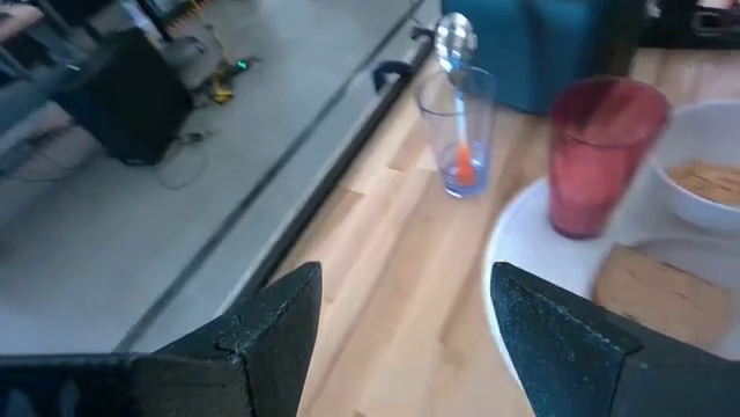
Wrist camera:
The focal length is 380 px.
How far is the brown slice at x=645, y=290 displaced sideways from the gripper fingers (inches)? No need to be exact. 10 in to the right
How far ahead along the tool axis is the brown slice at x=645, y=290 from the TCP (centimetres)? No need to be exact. 21 cm
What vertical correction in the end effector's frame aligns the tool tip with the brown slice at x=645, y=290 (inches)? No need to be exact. 5 in down
